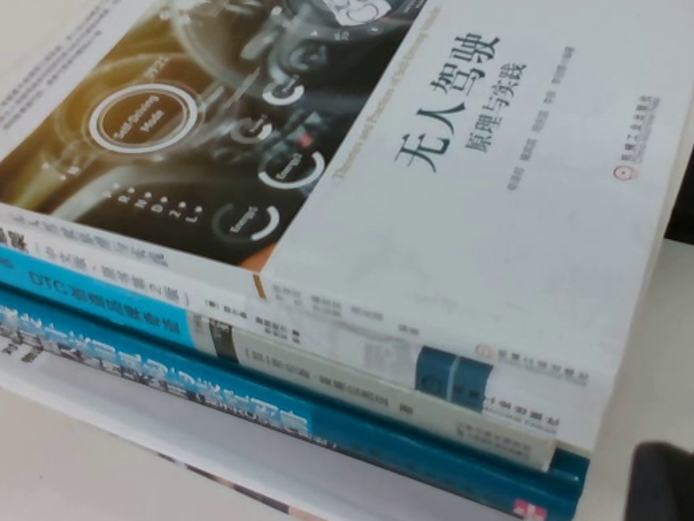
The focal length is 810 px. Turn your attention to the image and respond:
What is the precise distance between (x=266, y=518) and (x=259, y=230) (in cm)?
14.0

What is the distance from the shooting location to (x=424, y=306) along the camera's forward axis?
22.7 cm

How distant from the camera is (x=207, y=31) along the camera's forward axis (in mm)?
323

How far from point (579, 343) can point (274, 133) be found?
0.13 m

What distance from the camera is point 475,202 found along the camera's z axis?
0.25m

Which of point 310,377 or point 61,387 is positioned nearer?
point 310,377

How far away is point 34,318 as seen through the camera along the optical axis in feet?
0.96

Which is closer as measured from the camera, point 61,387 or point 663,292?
point 61,387

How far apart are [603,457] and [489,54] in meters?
0.17

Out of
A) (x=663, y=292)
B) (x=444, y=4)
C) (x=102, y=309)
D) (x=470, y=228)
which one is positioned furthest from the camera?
(x=663, y=292)

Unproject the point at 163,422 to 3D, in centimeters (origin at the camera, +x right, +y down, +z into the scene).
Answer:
(-6.4, 5.7, 28.6)

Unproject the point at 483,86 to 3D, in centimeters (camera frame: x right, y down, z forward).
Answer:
(4.8, -6.1, 28.6)

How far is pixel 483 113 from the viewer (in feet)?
0.91

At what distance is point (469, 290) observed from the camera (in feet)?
0.75

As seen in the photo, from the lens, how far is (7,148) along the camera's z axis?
0.944ft

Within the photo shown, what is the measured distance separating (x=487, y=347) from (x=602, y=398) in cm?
3.2

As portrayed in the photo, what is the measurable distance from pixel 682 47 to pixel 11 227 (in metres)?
0.24

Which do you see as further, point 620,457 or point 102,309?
point 620,457

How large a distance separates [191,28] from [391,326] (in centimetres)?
16.3

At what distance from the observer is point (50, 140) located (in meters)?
0.29

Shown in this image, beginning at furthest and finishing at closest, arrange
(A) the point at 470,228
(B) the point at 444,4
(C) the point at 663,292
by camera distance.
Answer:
1. (C) the point at 663,292
2. (B) the point at 444,4
3. (A) the point at 470,228

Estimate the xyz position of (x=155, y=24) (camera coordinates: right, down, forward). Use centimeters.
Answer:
(-7.6, -9.3, 32.9)

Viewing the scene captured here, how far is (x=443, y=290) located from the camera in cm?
23.0
